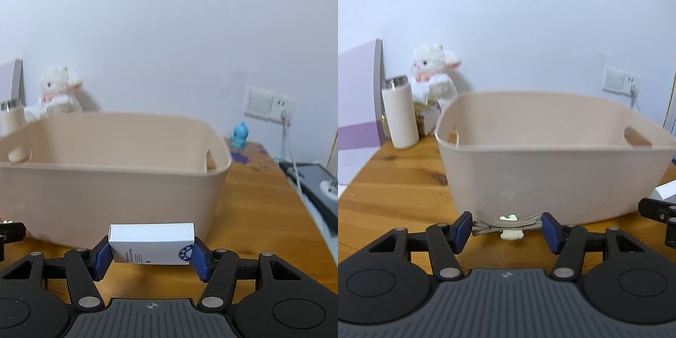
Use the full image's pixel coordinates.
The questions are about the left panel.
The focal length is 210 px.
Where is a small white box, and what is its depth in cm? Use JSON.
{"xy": [151, 242], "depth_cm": 12.1}
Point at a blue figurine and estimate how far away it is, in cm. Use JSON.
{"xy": [238, 136], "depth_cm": 53.0}
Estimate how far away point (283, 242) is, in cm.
24.9
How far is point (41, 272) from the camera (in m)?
0.070
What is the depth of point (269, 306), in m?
0.050
